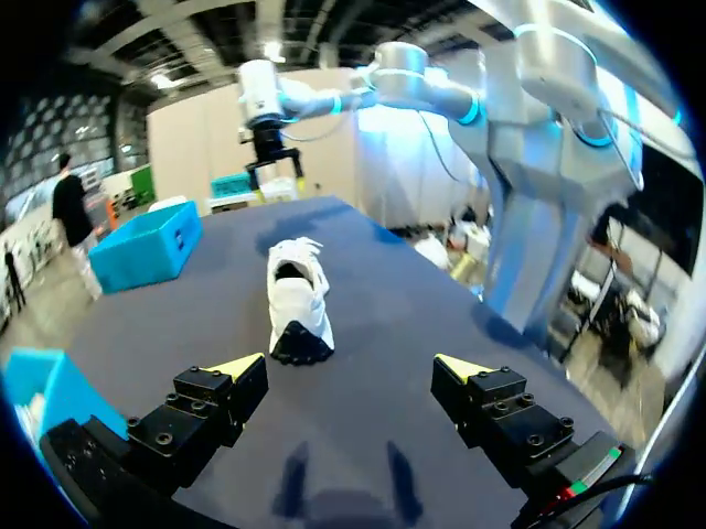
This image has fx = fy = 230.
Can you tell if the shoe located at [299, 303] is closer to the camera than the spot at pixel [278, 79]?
Yes
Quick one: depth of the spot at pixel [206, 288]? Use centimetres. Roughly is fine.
45 centimetres
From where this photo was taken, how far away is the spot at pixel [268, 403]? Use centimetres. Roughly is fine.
24 centimetres
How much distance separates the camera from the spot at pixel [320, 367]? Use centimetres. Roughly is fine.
29 centimetres
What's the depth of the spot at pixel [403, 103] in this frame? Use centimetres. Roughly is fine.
44 centimetres
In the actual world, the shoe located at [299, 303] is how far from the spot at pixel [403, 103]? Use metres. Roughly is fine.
0.50 metres
